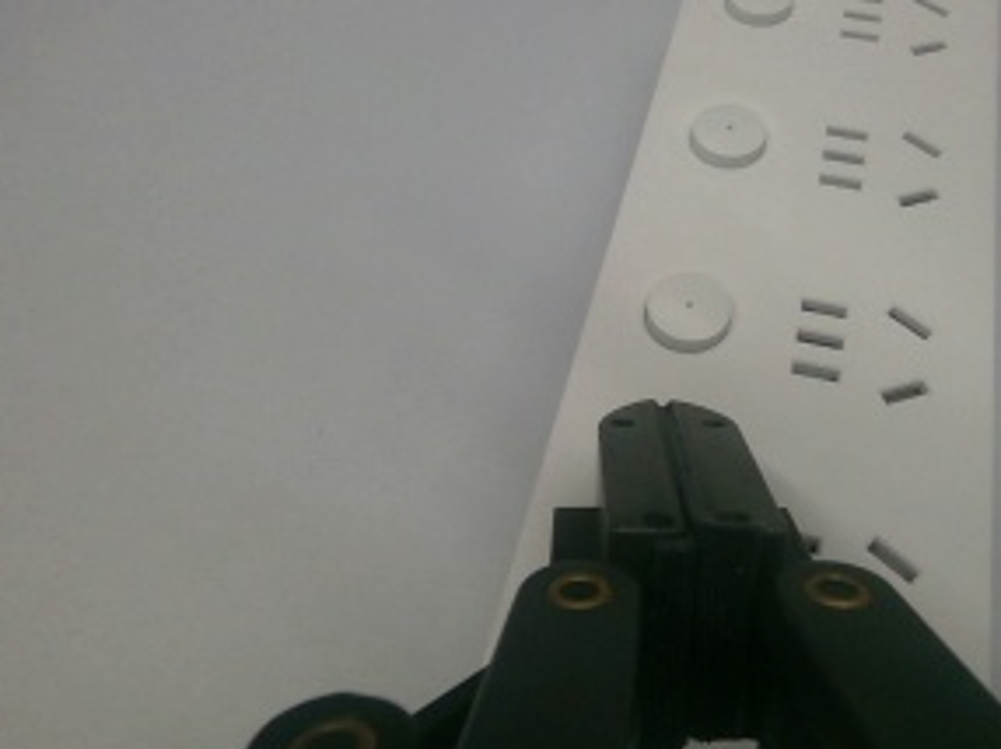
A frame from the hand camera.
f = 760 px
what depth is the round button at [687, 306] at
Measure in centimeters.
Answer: ~13.3 cm
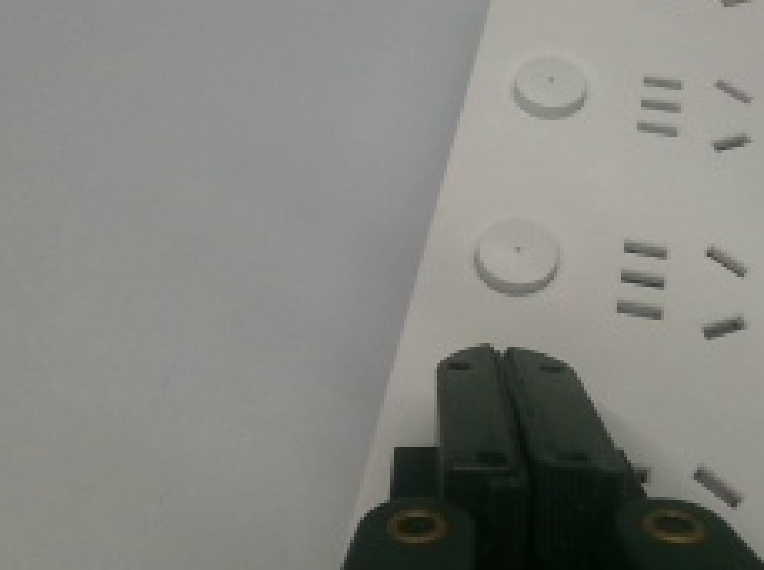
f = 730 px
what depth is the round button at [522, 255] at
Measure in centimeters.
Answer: ~13.2 cm
